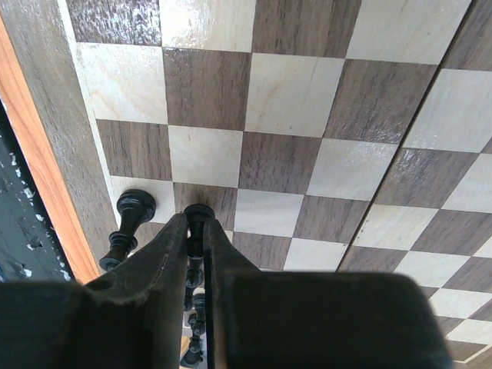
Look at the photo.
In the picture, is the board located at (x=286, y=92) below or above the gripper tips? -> above
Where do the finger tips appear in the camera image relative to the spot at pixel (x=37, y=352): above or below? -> above
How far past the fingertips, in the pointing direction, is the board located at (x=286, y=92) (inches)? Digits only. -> 0.6
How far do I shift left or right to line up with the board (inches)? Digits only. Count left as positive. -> -1.3
